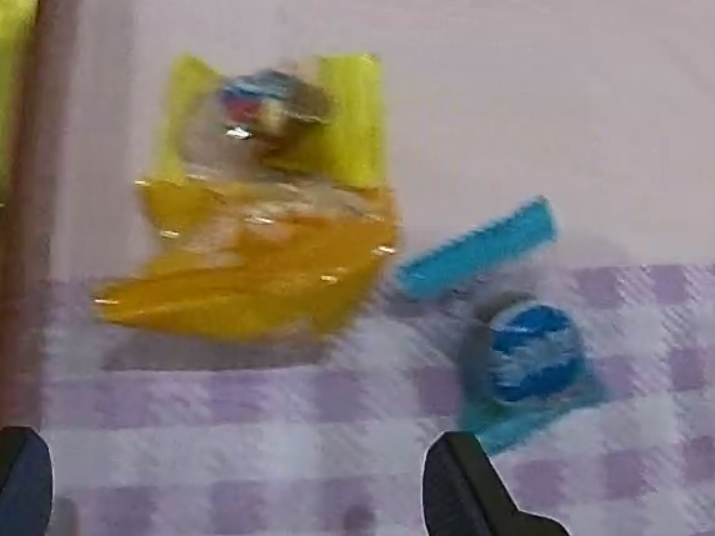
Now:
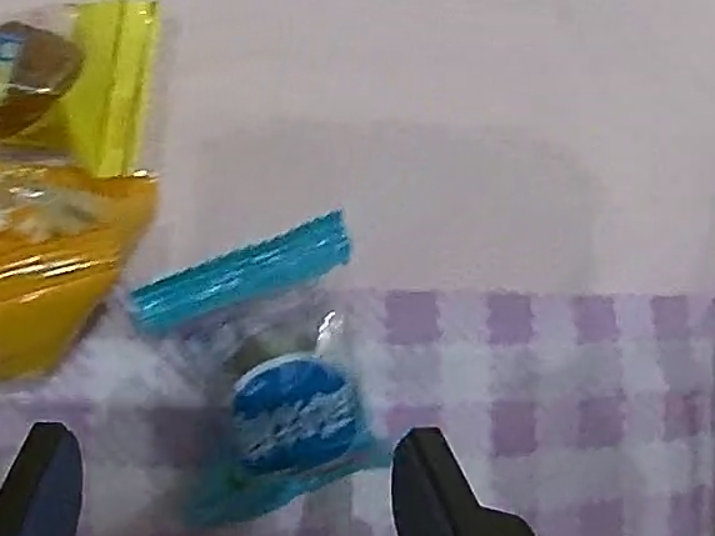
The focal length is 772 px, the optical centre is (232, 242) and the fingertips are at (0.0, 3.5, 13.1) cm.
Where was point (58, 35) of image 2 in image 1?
[307, 80]
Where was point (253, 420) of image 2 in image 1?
[508, 354]
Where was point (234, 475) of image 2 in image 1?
[493, 404]
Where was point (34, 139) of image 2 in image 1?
[295, 162]
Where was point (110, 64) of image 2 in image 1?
[352, 102]
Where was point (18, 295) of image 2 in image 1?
[323, 268]
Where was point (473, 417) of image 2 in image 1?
[654, 364]
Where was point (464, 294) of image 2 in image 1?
[632, 268]
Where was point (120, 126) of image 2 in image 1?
[366, 148]
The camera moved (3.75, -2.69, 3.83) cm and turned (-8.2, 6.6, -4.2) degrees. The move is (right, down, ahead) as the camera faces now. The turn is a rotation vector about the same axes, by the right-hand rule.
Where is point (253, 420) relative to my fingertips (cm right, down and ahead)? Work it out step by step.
Match in image 1: (508, 354)
Lens distortion: noticeable, but triangulation still works here
With the camera's turn undone = (508, 354) rotated by (8.2, -6.6, 4.2) degrees = (404, 257)
Disparity in y = 257 − 420 = -163 px
Pixels from centre = 257 − 242 = 15 px
Depth = (focal length × move down − pixels from centre × move ahead) ÷ disparity = (772 × (-2.69) − 15 × 3.83) ÷ (-163) = (-2076.68 − 57.45) ÷ (-163) = -2134.13 ÷ (-163) = 13.1 cm
Right of the camera = (x − centre x) × depth ÷ focal length = (253 − 232) × 13.1 ÷ 772 = 0.4 cm
Down from the camera = (y − centre y) × depth ÷ focal length = (420 − 242) × 13.1 ÷ 772 = 3.0 cm
From the fingertips = (right, down, depth) − fingertips = (0.4, 3.0, 13.1) − (0.0, 3.5, 13.1) = (0.4, -0.5, 0.0) cm
Between the fingers? yes
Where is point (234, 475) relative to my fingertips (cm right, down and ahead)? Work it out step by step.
Match in image 1: (493, 404)
Lens distortion: noticeable, but triangulation still works here
With the camera's turn undone = (493, 404) rotated by (8.2, -6.6, 4.2) degrees = (385, 303)
Disparity in y = 303 − 475 = -172 px
Pixels from centre = 303 − 242 = 61 px
Depth = (focal length × move down − pixels from centre × move ahead) ÷ disparity = (772 × (-2.69) − 61 × 3.83) ÷ (-172) = (-2076.68 − 233.63) ÷ (-172) = -2310.31 ÷ (-172) = 13.4 cm
Right of the camera ≈ 0.0 cm
Down from the camera ≈ 4.2 cm
From the fingertips = (right, down, depth) − fingertips = (0.0, 4.2, 13.4) − (0.0, 3.5, 13.1) = (0.0, 0.7, 0.3) cm
Between the fingers? yes
